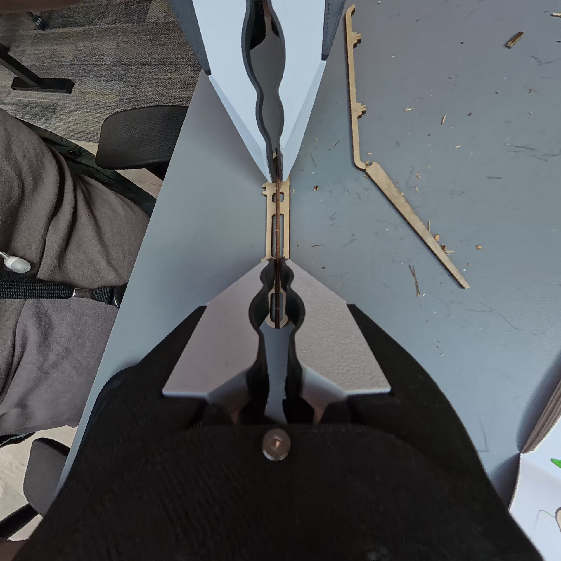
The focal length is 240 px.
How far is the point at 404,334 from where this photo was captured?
141 millimetres

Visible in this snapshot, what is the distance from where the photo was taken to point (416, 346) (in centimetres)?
13.8

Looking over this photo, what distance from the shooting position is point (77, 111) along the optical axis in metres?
1.389

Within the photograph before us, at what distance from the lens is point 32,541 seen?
1.63 inches

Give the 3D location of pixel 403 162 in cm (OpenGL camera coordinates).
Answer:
(8.0, 7.7, -15.3)

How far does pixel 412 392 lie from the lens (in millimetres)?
64

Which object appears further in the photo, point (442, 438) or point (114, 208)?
point (114, 208)

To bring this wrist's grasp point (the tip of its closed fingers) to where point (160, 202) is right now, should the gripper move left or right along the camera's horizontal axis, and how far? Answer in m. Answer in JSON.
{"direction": "left", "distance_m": 0.103}

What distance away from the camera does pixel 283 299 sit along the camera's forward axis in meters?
0.164

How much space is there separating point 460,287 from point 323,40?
0.483ft

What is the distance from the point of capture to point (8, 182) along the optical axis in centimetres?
21.5

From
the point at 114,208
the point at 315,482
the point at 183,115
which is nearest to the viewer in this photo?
the point at 315,482

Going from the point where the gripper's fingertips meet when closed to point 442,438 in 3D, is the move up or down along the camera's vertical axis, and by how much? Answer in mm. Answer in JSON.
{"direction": "down", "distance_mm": 50}

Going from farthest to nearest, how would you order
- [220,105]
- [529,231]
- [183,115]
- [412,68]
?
[183,115] > [220,105] > [412,68] > [529,231]

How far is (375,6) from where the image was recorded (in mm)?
171

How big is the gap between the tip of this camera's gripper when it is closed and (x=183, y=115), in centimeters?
32.5

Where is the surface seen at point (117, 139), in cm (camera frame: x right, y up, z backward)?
(-26.5, 22.9, -38.2)

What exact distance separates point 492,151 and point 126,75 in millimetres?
1857

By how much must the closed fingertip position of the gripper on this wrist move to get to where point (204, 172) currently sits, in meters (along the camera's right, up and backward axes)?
(-0.062, 0.077, -0.043)

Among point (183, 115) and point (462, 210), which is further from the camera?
point (183, 115)

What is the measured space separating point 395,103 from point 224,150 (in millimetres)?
129

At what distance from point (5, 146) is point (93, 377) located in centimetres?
24.0

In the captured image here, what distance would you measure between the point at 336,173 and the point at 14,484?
2.025 m

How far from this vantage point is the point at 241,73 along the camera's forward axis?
0.402 feet

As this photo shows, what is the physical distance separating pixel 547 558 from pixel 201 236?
0.841 feet

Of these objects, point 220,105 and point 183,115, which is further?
point 183,115

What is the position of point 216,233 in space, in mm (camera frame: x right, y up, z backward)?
(-50, 37, -186)
